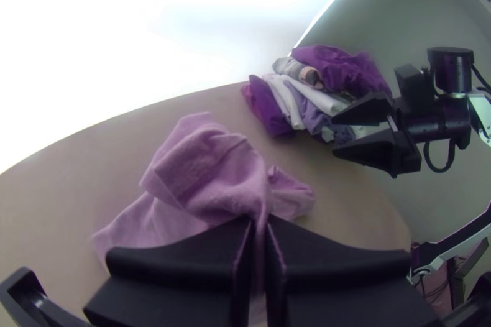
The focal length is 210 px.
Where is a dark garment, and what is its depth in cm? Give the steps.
Position in the image: (256, 92)
Edges: (254, 113), (275, 101)
Size in the image = sqrt((275 - 254)**2 + (113 - 101)**2) = 24 px
Real size ~ 5.6 cm
Depth = focal length * real size / size in the image = 210 * 5.6 / 24 = 49.0 cm
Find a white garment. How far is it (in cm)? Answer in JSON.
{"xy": [273, 79], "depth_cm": 48.9}
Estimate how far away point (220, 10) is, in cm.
45.3
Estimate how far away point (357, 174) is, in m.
0.600
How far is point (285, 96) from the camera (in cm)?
45.7
